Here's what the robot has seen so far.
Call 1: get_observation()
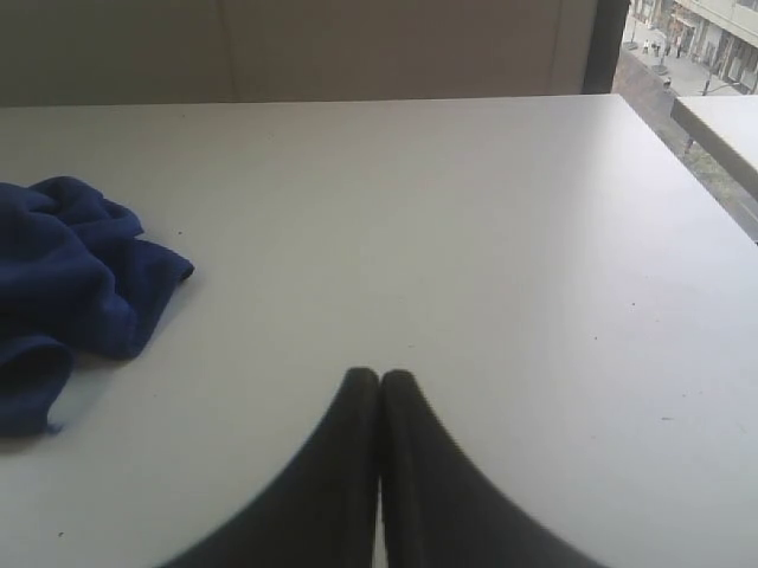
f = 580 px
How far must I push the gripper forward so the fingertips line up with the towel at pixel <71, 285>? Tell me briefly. Something like 229 mm.
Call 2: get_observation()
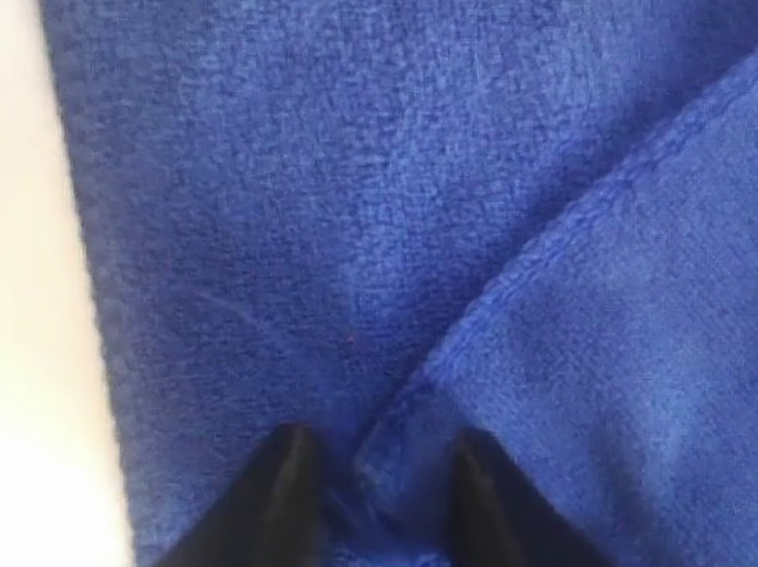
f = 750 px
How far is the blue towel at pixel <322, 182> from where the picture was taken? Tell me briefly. Depth: 123 mm.
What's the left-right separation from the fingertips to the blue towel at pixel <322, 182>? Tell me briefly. Roughly 9 mm to the left for the blue towel at pixel <322, 182>.
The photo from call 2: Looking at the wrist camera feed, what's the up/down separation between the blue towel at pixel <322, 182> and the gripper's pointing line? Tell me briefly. About 45 mm up.
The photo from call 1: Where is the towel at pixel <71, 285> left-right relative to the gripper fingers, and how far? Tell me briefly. Approximately 182 mm to the left.
